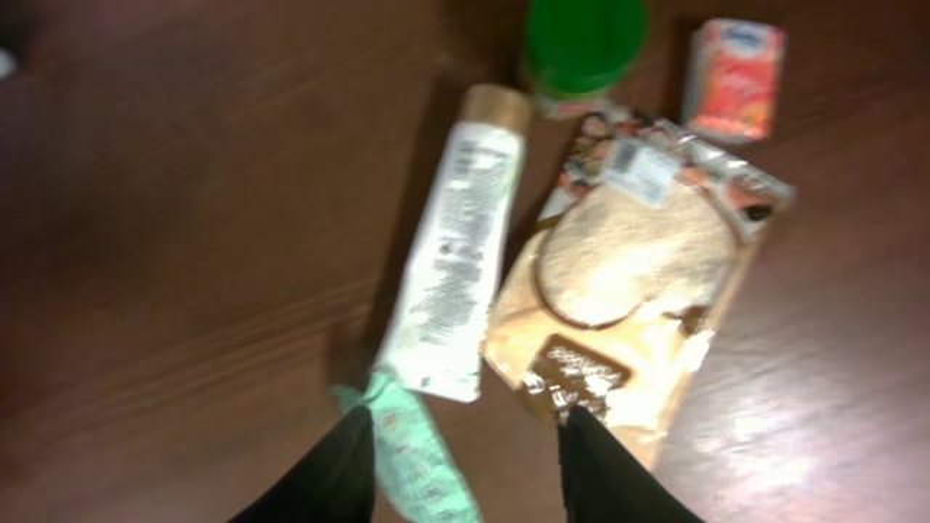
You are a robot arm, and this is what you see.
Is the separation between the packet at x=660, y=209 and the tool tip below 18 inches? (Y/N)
Y

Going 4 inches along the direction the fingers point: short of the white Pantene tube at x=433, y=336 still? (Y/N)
Y

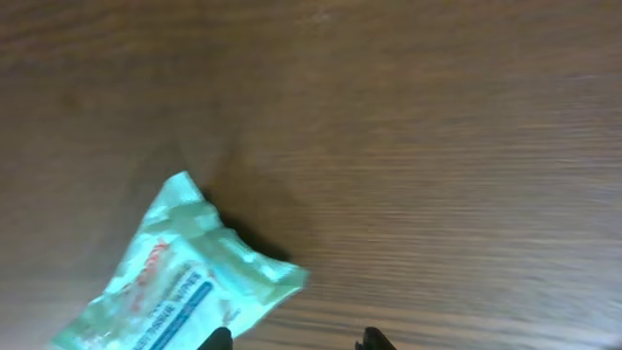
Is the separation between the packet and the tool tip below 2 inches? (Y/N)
N

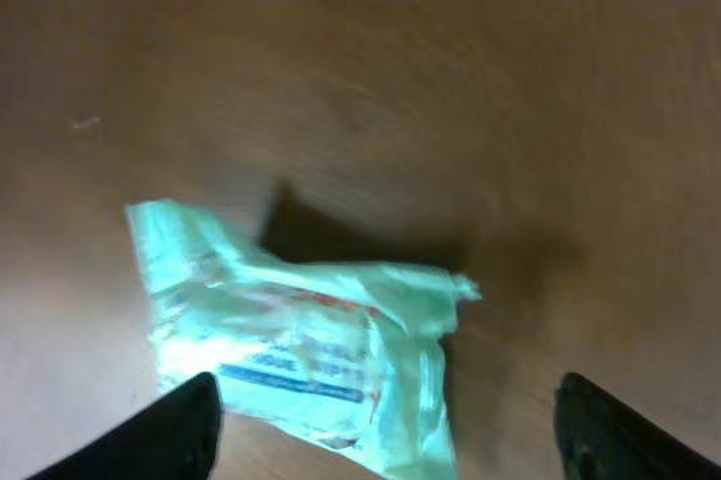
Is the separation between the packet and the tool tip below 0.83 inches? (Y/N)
N

